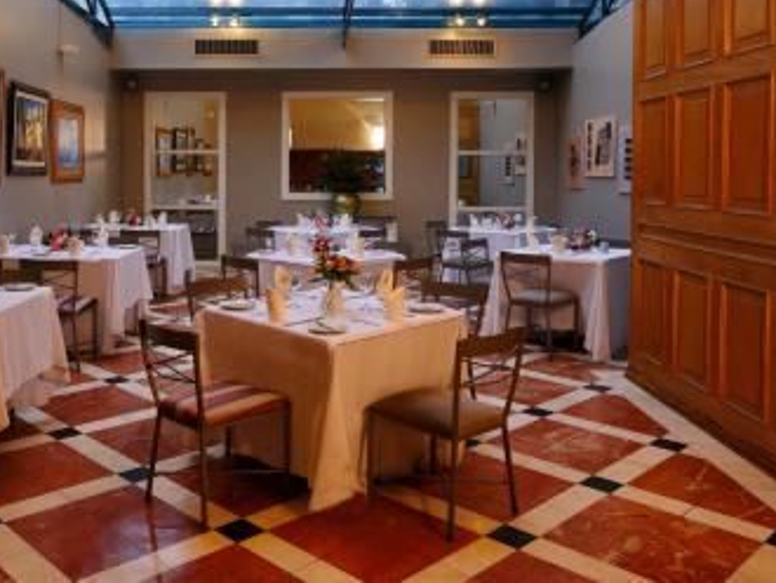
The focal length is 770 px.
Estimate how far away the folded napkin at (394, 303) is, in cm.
364.8
